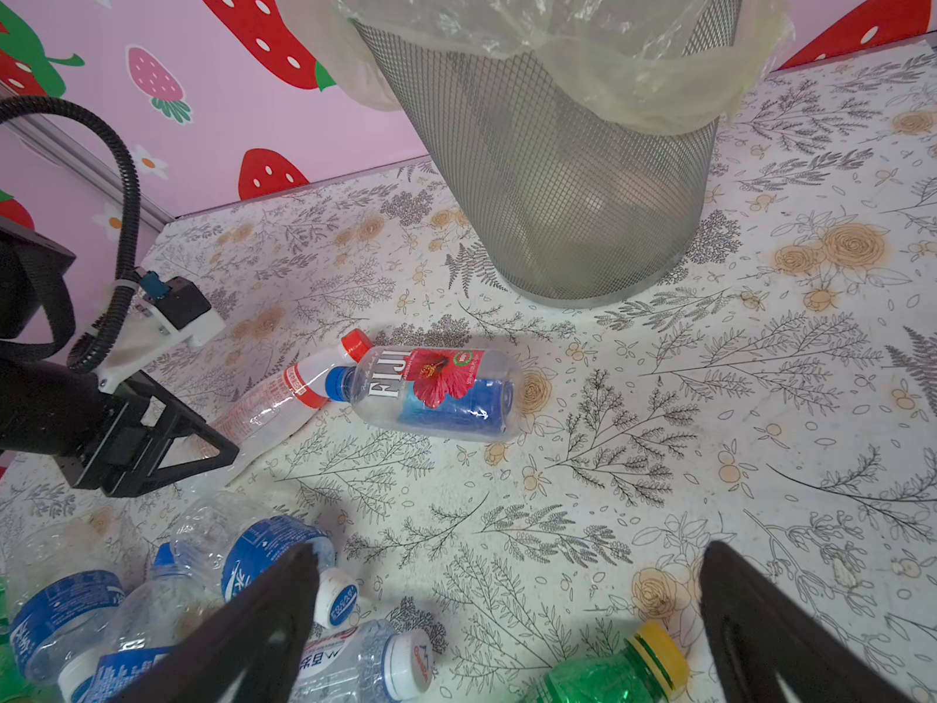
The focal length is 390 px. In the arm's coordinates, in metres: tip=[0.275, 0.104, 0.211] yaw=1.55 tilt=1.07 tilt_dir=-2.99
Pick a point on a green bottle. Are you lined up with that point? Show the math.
Green bottle: pixel (646, 672)
Where the gripper would land if lowered straight down: (602, 605)
Gap right in the image ≈ 0.023 m
Gap up in the image ≈ -0.031 m
Image right, in the arm's axes = (cos(yaw), sin(yaw)) = (cos(1.55), sin(1.55)) = (0.021, 1.000)
Image up, in the arm's axes = (-sin(yaw), cos(yaw)) = (-1.000, 0.021)
Move = gap right × image right + gap up × image up = 0.023 × (0.021, 1.000) + (-0.031) × (-1.000, 0.021) = (0.031, 0.022) m
Goal = tip + move = (0.275, 0.104) + (0.031, 0.022) = (0.306, 0.126) m
Distance to move = √(0.031² + 0.022²) = 0.038 m
Lined up (within 0.02 m)? 0.038 ≥ 0.02, so no
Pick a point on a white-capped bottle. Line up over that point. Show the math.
White-capped bottle: pixel (228, 540)
Where the gripper would land if lowered straight down: (602, 605)
Gap right in the image ≈ -0.275 m
Gap up in the image ≈ 0.039 m
Image right, in the arm's axes = (cos(yaw), sin(yaw)) = (cos(1.55), sin(1.55)) = (0.021, 1.000)
Image up, in the arm's axes = (-sin(yaw), cos(yaw)) = (-1.000, 0.021)
Move = gap right × image right + gap up × image up = -0.275 × (0.021, 1.000) + 0.039 × (-1.000, 0.021) = (-0.045, -0.274) m
Goal = tip + move = (0.275, 0.104) + (-0.045, -0.274) = (0.230, -0.170) m
Distance to move = √((-0.045)² + (-0.274)²) = 0.278 m
Lined up before the move (within 0.02 m)? 0.278 ≥ 0.02, so no
